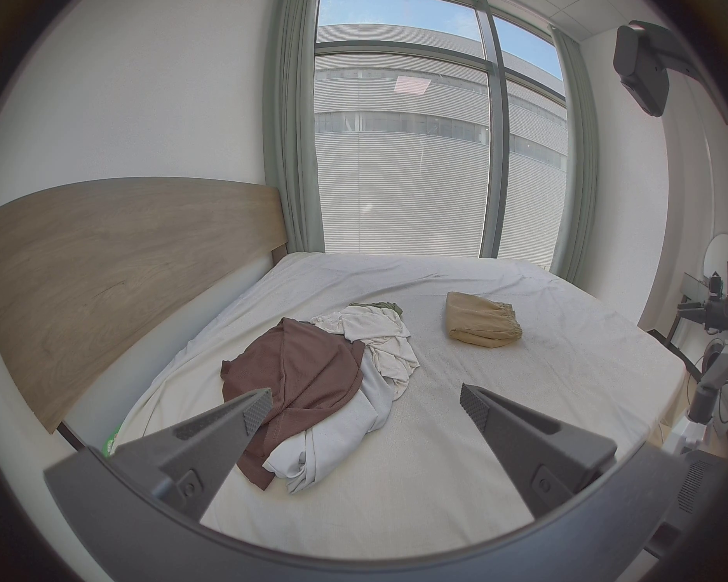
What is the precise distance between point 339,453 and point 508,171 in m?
1.867

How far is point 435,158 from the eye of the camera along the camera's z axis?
1.291 meters

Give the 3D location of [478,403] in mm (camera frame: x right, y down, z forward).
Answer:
(52, 51, 76)

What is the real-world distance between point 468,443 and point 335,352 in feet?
1.056

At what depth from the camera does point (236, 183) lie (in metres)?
0.757

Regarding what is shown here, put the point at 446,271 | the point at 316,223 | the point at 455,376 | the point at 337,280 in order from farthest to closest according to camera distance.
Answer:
1. the point at 316,223
2. the point at 446,271
3. the point at 337,280
4. the point at 455,376

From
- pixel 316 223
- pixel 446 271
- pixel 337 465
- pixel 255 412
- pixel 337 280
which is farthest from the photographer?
pixel 316 223

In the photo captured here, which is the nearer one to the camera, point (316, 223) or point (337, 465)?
point (337, 465)

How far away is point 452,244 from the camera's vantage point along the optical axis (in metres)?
1.545

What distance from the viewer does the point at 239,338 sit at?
50.3 cm

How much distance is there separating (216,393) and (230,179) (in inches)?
37.23

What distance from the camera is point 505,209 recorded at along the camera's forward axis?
1.327 m

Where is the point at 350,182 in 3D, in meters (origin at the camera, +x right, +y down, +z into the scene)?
(-0.100, -0.803, 1.370)

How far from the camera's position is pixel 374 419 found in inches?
12.14

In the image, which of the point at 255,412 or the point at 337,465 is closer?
the point at 255,412

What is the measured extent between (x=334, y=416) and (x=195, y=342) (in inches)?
18.73

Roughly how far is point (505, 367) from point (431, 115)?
167.6 cm

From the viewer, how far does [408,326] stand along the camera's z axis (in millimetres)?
610

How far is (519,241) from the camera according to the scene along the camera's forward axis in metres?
1.420

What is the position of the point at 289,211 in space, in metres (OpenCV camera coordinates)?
(-0.512, -0.550, 1.274)

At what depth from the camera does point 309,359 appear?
0.408 m

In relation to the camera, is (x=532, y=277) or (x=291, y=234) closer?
(x=532, y=277)

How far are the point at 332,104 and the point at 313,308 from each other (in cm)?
149.7
